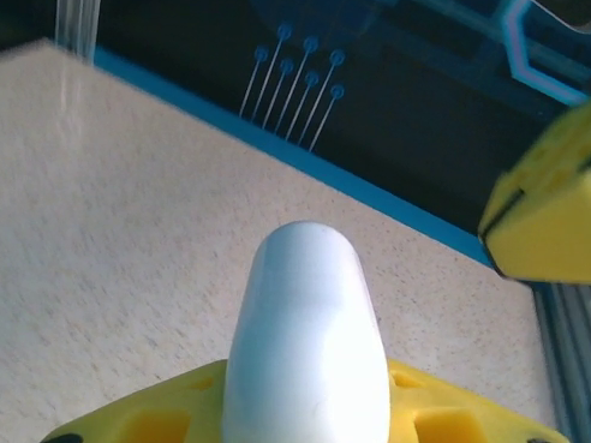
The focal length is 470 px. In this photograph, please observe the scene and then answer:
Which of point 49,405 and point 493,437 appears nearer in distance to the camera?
point 493,437

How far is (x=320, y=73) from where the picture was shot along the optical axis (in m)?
0.592

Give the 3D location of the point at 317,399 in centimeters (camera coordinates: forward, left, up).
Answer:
(5.3, -0.3, -2.0)

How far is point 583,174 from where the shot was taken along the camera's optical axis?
123 millimetres

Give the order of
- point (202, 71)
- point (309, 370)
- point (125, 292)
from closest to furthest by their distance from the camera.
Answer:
point (309, 370) → point (125, 292) → point (202, 71)

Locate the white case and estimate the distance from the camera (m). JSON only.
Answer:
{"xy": [303, 347], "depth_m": 0.058}

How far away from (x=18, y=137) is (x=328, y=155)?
0.374 meters

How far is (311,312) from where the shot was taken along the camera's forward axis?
0.212 ft

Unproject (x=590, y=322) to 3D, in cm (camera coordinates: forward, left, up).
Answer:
(58.2, -36.9, -12.6)

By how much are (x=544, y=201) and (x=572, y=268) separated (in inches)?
0.81

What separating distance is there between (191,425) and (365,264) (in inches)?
17.84

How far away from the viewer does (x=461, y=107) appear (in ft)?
1.853

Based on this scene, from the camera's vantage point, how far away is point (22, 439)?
0.274 meters

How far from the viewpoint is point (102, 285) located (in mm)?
370

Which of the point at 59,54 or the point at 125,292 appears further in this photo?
the point at 59,54

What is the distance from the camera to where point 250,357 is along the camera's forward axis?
60mm

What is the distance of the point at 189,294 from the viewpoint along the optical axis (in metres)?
0.394

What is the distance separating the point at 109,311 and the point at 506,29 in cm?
49.0
